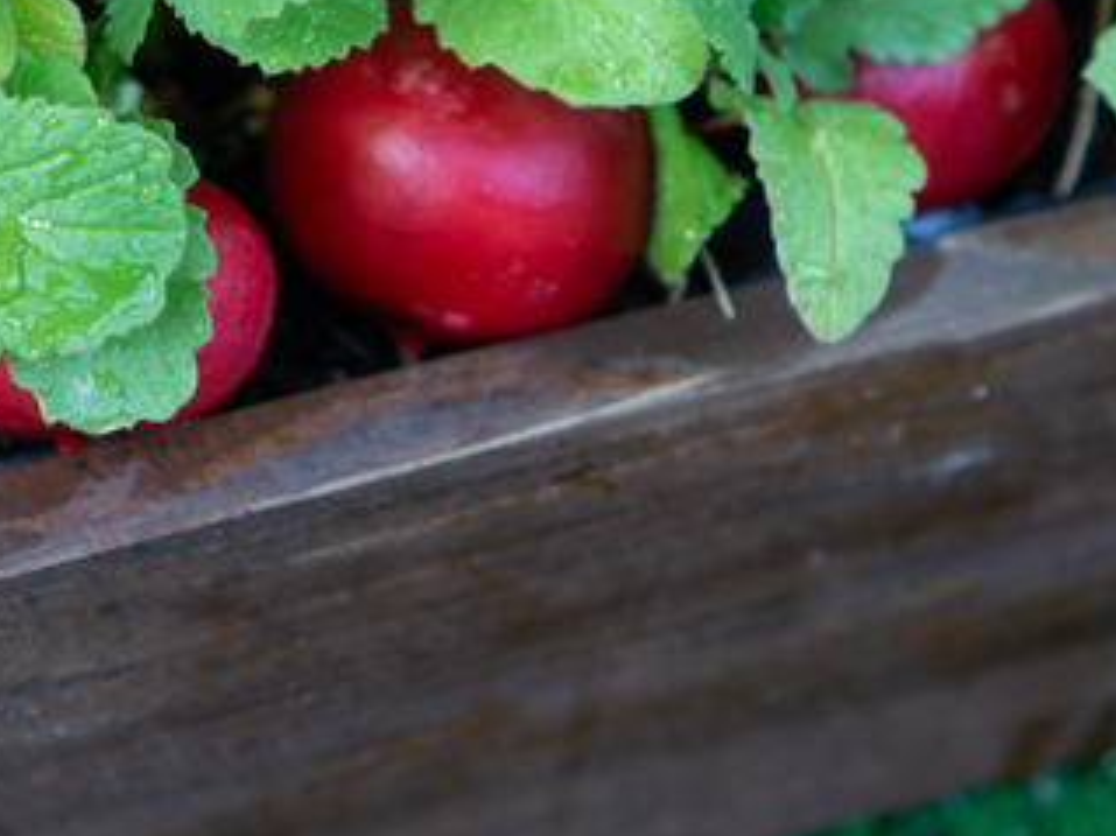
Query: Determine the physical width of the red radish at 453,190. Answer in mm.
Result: approximately 42 millimetres
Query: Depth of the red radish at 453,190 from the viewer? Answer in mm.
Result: approximately 353 millimetres
